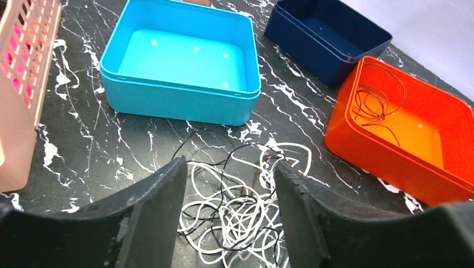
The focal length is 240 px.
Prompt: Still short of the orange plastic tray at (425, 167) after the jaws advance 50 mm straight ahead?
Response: Yep

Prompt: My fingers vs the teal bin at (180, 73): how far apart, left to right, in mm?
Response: Left: 74 mm

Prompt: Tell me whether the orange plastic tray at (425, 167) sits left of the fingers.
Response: Nope

